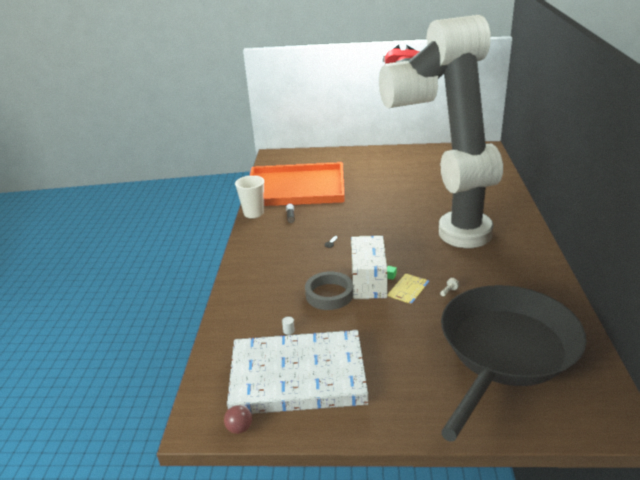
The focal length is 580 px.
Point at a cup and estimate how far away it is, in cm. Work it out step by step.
Pixel: (251, 195)
Edge pixels: (249, 176), (249, 217)
Size in pixels = 217 - 176 = 41 px
Actual size ≈ 10.5 cm
Distance = focal length × actual size / size in pixels = 580 × 10.5 / 41 = 148.5 cm
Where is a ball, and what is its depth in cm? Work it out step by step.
Pixel: (238, 419)
Edge pixels: (238, 405), (238, 433)
Size in pixels = 433 - 405 = 28 px
Actual size ≈ 4.1 cm
Distance = focal length × actual size / size in pixels = 580 × 4.1 / 28 = 84.9 cm
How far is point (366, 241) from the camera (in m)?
1.220
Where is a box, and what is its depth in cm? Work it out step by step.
Pixel: (369, 267)
Edge pixels: (352, 267), (386, 266)
Size in pixels = √((386 - 352)² + (267 - 266)²) = 34 px
Actual size ≈ 6.6 cm
Distance = focal length × actual size / size in pixels = 580 × 6.6 / 34 = 112.6 cm
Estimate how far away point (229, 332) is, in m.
1.110
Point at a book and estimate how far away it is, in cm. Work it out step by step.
Pixel: (297, 372)
Edge pixels: (230, 377), (362, 367)
Size in pixels = √((362 - 230)² + (377 - 367)²) = 132 px
Actual size ≈ 22.2 cm
Distance = focal length × actual size / size in pixels = 580 × 22.2 / 132 = 97.5 cm
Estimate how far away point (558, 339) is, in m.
1.037
